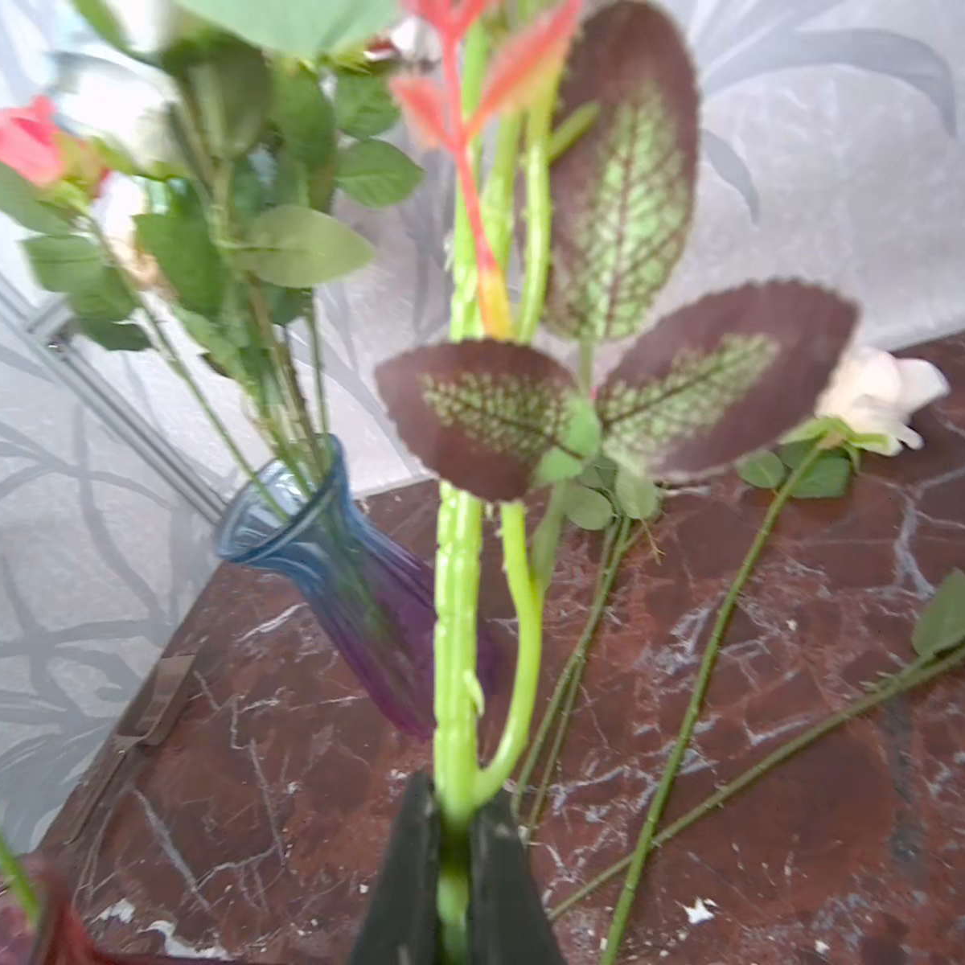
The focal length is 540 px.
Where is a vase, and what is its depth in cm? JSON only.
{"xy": [367, 588], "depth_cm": 36.3}
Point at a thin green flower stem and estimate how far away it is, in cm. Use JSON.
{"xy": [919, 671], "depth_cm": 29.2}
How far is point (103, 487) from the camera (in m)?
0.81
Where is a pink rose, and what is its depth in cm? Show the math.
Location: (13, 135)
Endpoints: (5, 109), (25, 178)
Size in the image = √((25 − 5)² + (178 − 109)²) = 72 px
Actual size ≈ 4.4 cm
Depth = focal length × actual size ÷ size in the image = 540 × 4.4 ÷ 72 = 33.0 cm
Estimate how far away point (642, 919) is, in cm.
28.5
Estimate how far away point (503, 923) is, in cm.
6.2
